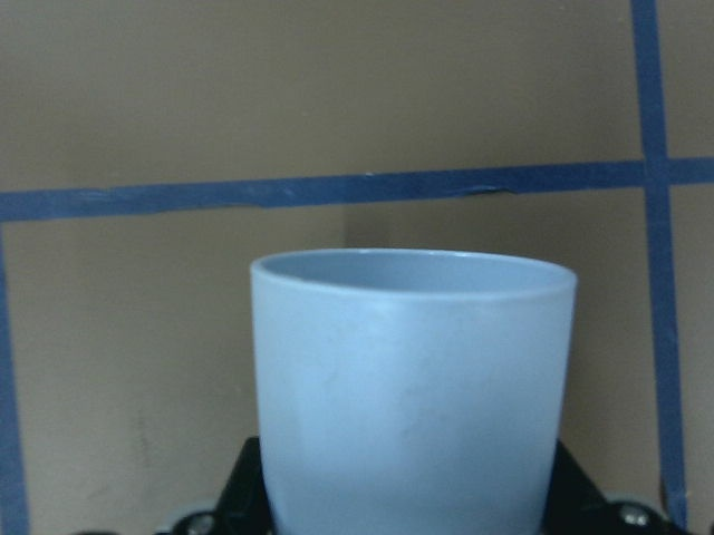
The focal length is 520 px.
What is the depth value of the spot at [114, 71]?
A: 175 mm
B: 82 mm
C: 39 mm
A
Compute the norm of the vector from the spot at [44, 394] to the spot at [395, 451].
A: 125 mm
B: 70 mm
A
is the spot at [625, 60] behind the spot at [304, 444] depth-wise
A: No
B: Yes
B
